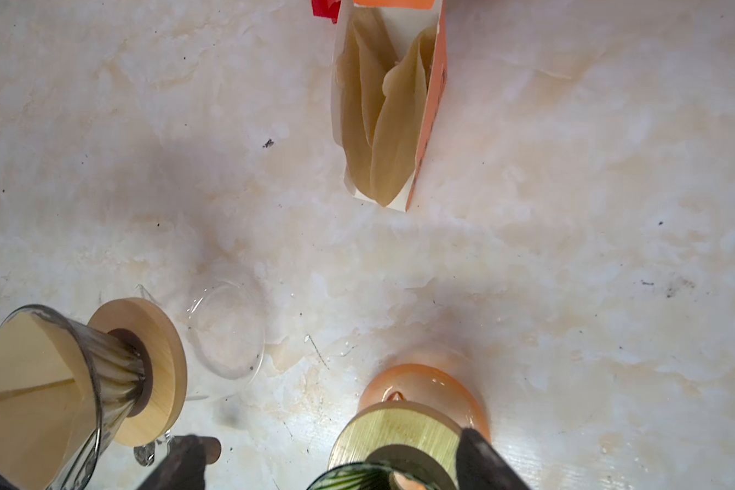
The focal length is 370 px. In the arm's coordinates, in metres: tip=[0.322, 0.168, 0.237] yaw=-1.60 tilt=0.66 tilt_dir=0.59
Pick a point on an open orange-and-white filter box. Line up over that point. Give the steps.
Open orange-and-white filter box: pixel (391, 93)
Spot straight below the gripper: (438, 322)
Error right in the picture ≈ -0.012 m
Error up in the picture ≈ 0.139 m
Picture right, in the arm's axes = (cos(yaw), sin(yaw)) = (cos(-1.60), sin(-1.60)) = (-0.029, -1.000)
Picture up, in the arm's axes = (-sin(yaw), cos(yaw)) = (1.000, -0.029)
Move = error right * picture right + error up * picture up = -0.012 * (-0.029, -1.000) + 0.139 * (1.000, -0.029) = (0.139, 0.008) m
Goal = tip + move = (0.322, 0.168) + (0.139, 0.008) = (0.461, 0.176) m
Length of the move = sqrt(0.139^2 + 0.008^2) = 0.139 m
Lined up before moving (within 0.02 m)? 0.139 >= 0.02, so no
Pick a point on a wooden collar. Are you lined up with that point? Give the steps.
Wooden collar: pixel (153, 368)
Spot straight below the gripper: (438, 322)
Error right in the picture ≈ -0.179 m
Error up in the picture ≈ -0.023 m
Picture right, in the arm's axes = (cos(yaw), sin(yaw)) = (cos(-1.60), sin(-1.60)) = (-0.029, -1.000)
Picture up, in the arm's axes = (-sin(yaw), cos(yaw)) = (1.000, -0.029)
Move = error right * picture right + error up * picture up = -0.179 * (-0.029, -1.000) + (-0.023) * (1.000, -0.029) = (-0.018, 0.180) m
Goal = tip + move = (0.322, 0.168) + (-0.018, 0.180) = (0.304, 0.348) m
Length of the move = sqrt((-0.018)^2 + 0.180^2) = 0.181 m
Lined up (within 0.02 m)? 0.181 >= 0.02, so no
